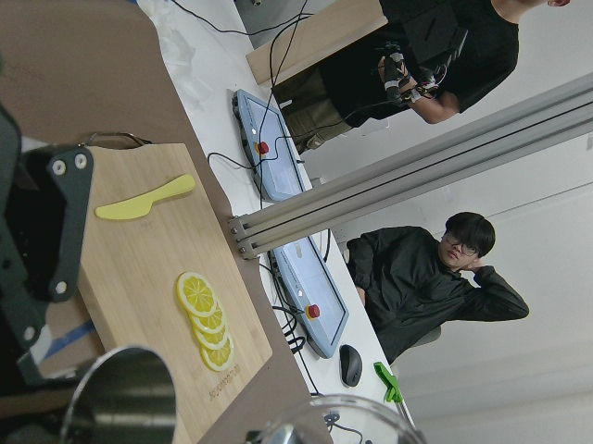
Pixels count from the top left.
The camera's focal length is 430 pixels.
more remote of pixel (214, 289) and pixel (407, 286) - pixel (407, 286)
farther-by pixel (523, 261) vs pixel (266, 340) - 172.9 centimetres
farther from viewpoint pixel (288, 360) vs pixel (68, 104) - pixel (288, 360)
